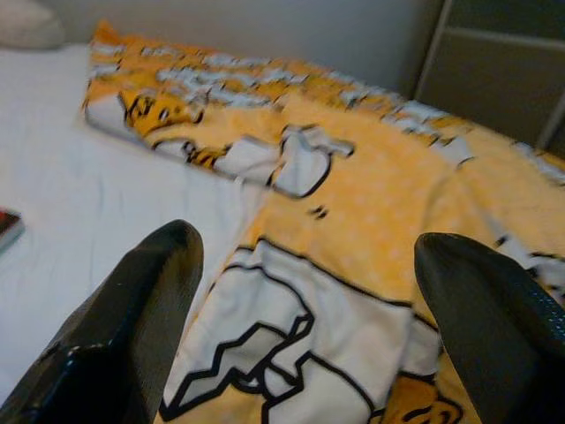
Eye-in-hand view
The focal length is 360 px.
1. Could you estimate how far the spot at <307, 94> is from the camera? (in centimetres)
approximately 84.9 centimetres
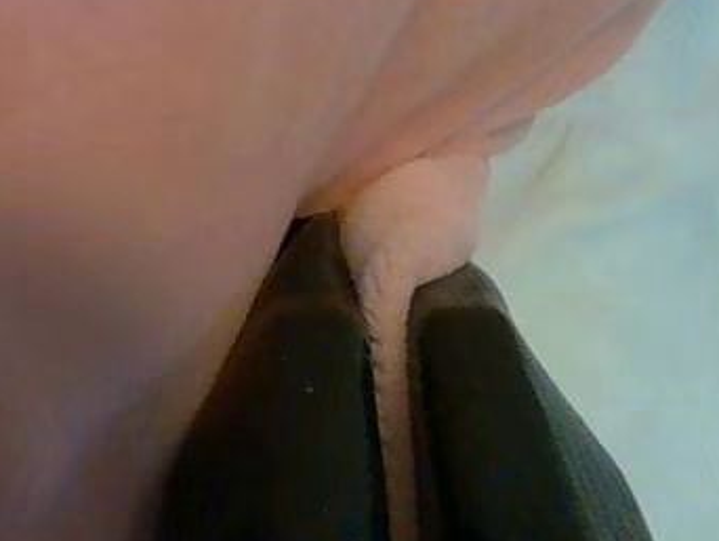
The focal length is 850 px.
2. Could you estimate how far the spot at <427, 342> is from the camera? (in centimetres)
approximately 7.2 centimetres
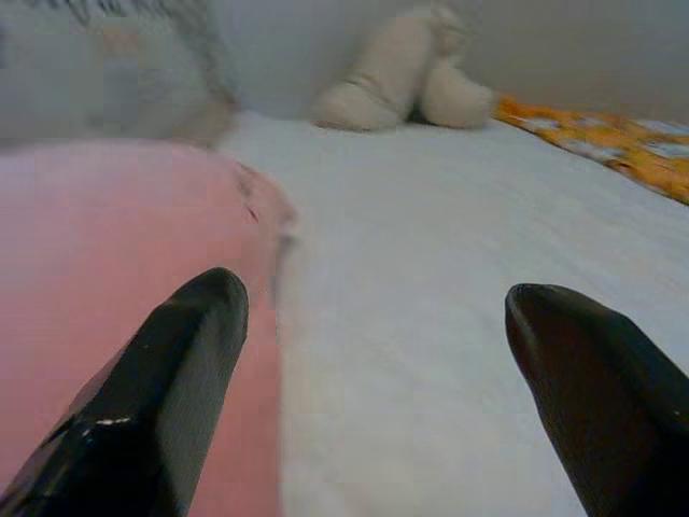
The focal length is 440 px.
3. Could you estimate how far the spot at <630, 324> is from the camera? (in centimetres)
approximately 7.6 centimetres
